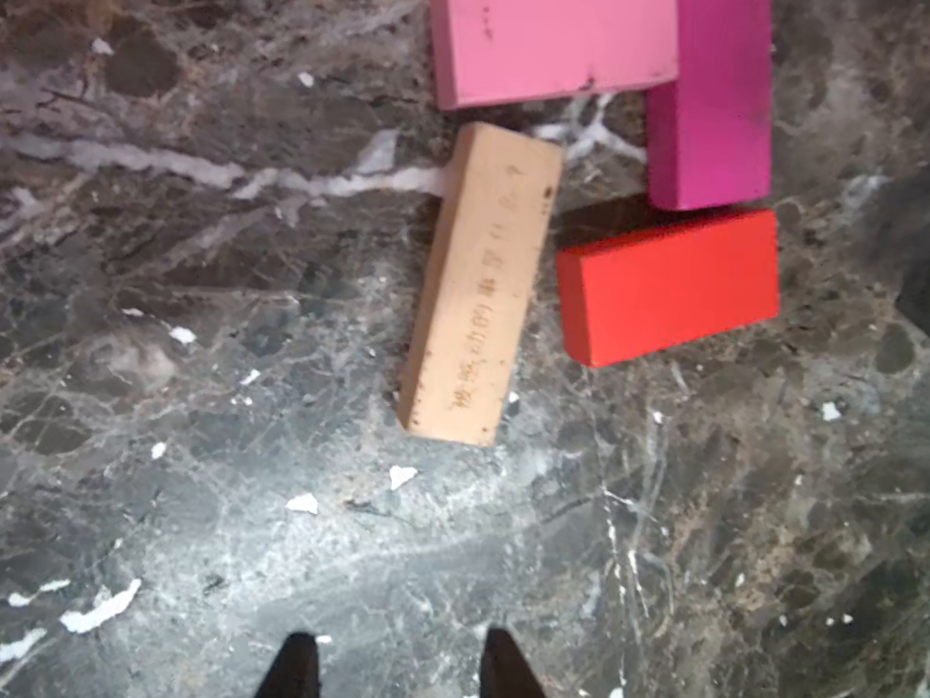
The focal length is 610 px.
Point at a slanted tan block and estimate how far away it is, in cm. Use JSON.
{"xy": [486, 284], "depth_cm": 15.6}
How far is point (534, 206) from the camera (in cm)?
15.5
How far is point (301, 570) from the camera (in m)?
0.173
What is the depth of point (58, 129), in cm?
14.0
